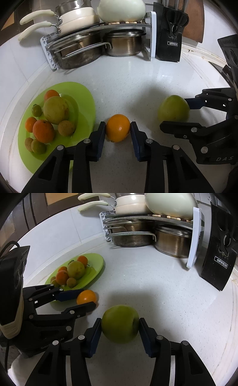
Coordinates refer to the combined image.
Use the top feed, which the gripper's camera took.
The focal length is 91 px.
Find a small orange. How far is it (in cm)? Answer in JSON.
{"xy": [118, 127], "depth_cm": 10.7}
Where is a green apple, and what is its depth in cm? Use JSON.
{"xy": [173, 108], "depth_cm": 9.9}
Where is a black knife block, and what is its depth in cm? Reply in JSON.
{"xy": [171, 37], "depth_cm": 20.9}
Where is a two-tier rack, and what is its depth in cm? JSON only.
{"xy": [152, 34], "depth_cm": 19.2}
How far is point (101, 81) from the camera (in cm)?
22.0
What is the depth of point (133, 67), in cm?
25.0
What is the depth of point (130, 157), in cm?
10.5
